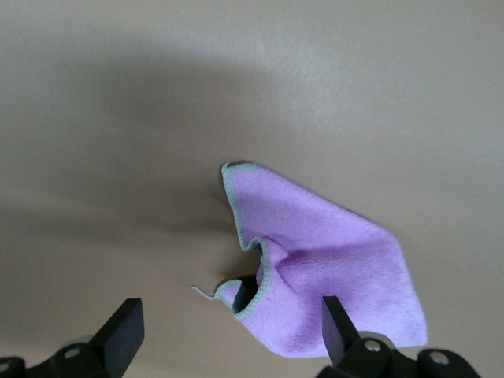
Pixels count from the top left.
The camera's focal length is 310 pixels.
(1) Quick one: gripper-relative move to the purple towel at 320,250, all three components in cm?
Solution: right 6.2 / up 0.7 / forward 6.6
